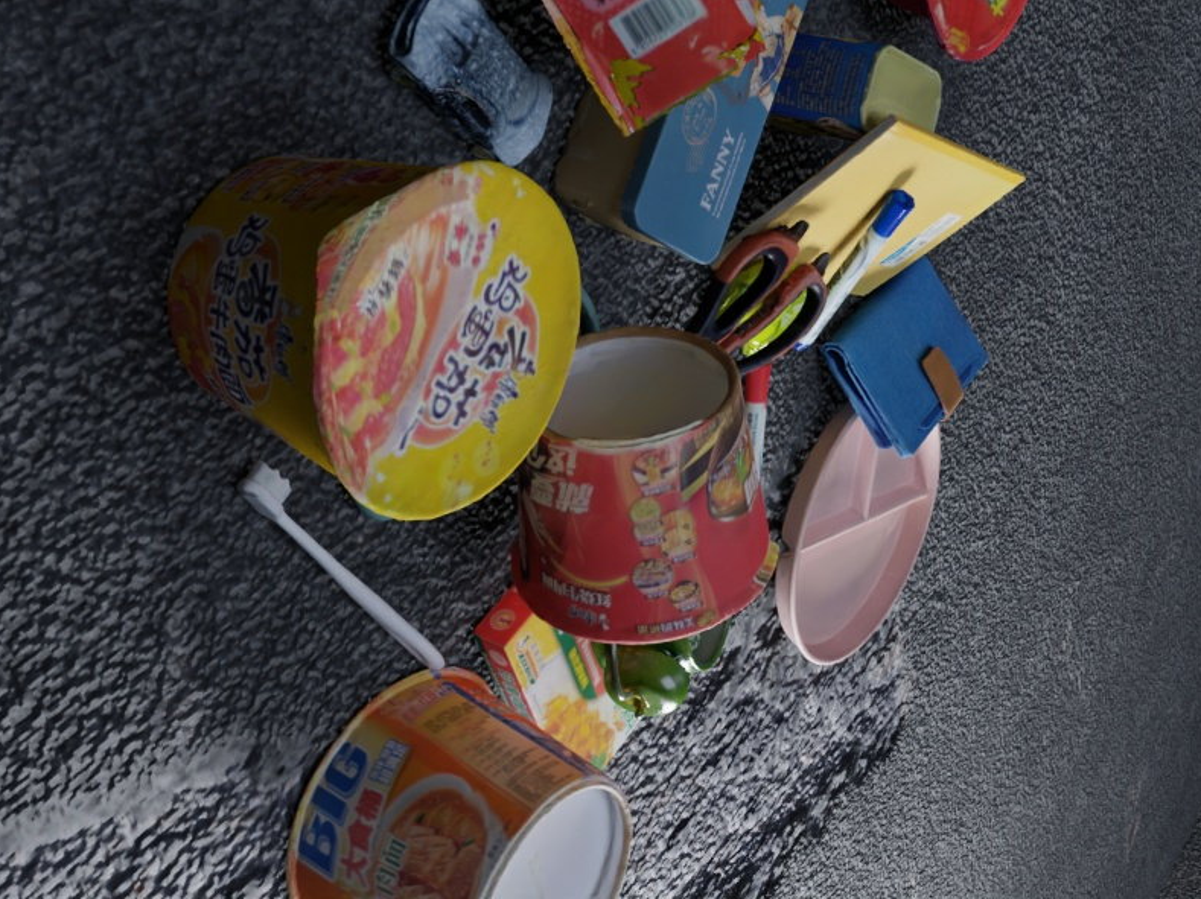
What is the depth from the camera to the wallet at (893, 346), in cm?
102.1
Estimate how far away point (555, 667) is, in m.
0.790
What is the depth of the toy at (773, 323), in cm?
86.7
